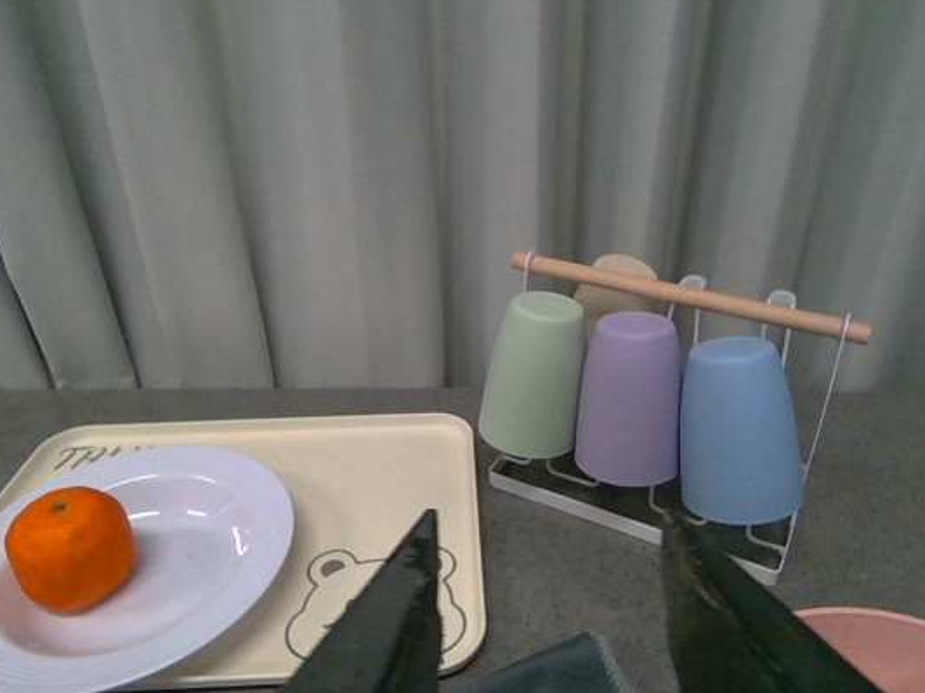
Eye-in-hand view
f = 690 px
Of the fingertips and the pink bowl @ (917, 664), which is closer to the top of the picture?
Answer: the fingertips
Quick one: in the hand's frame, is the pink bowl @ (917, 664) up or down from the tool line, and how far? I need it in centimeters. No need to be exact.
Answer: down: 21 centimeters
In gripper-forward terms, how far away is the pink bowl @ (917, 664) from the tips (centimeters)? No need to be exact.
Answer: about 14 centimeters
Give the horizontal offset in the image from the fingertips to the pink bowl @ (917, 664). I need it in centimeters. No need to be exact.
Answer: right: 20 centimeters
